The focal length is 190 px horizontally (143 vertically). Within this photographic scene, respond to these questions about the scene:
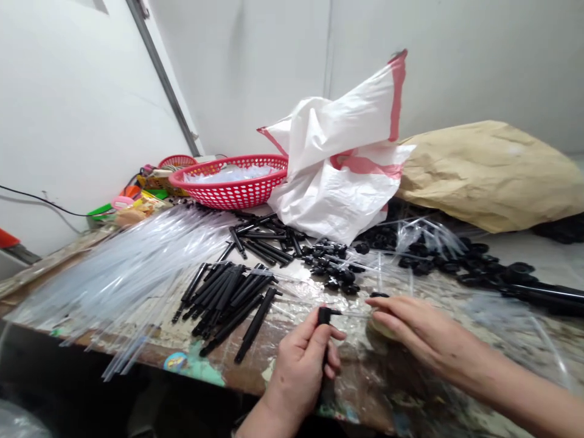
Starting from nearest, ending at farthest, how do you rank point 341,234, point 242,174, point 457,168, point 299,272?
point 299,272, point 341,234, point 457,168, point 242,174

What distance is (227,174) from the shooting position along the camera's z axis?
704mm

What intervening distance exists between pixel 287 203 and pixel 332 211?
13.9 cm

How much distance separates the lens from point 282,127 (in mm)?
555

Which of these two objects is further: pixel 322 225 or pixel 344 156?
pixel 344 156

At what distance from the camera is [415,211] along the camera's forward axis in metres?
0.575

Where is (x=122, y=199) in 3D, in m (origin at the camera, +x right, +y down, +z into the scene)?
(-0.585, -0.088, 0.593)

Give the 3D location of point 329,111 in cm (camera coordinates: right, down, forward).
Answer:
(8.4, -33.9, 48.3)

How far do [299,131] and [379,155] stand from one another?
22.8 centimetres

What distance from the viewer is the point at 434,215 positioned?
541 millimetres

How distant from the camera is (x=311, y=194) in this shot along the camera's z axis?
50.8cm

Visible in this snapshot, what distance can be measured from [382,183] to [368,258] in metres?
0.236

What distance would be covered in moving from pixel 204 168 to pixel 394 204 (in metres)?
0.724

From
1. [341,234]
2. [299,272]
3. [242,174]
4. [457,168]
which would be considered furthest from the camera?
[242,174]

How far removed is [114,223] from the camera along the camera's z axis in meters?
0.507

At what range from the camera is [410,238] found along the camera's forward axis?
19.60 inches

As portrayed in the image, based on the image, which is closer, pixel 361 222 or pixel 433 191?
pixel 361 222

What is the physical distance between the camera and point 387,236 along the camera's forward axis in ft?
1.636

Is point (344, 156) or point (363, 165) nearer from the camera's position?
point (363, 165)

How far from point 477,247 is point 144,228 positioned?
0.816 meters

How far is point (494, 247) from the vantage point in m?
0.459

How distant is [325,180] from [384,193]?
0.139 metres

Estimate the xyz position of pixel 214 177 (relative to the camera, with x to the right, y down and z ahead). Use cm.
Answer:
(-28.7, -20.2, 68.8)
